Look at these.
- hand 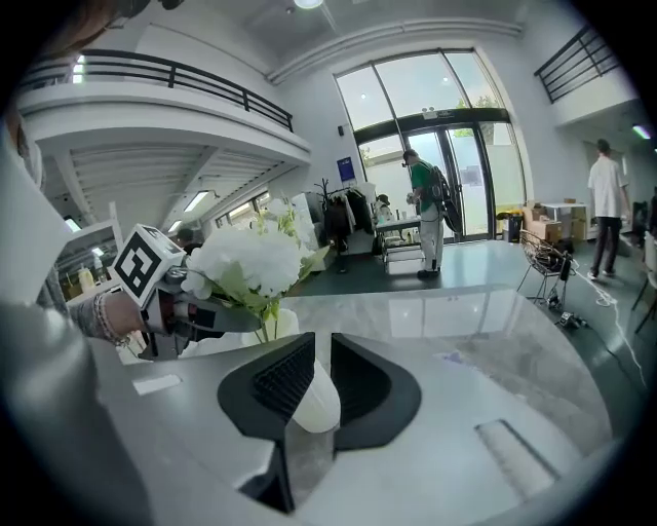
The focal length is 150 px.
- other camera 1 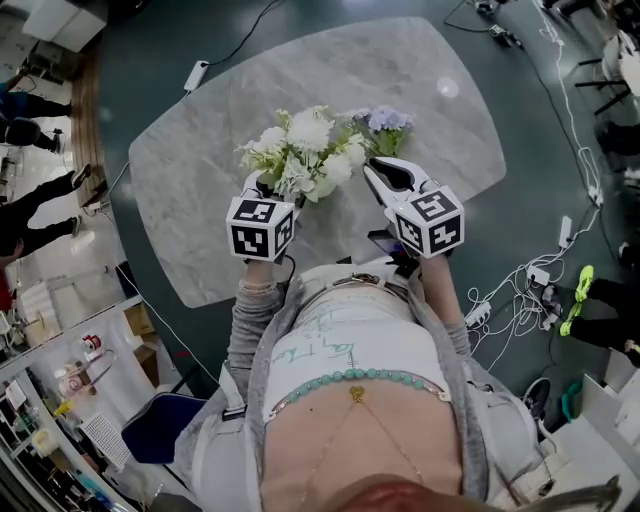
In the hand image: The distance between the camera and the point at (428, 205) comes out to 1.67 m.
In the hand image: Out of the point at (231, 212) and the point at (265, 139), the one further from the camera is the point at (231, 212).
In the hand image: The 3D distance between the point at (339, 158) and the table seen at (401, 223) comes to 1.90 m.
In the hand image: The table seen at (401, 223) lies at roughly 2.11 m from the camera.
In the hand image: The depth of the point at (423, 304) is 0.45 m.
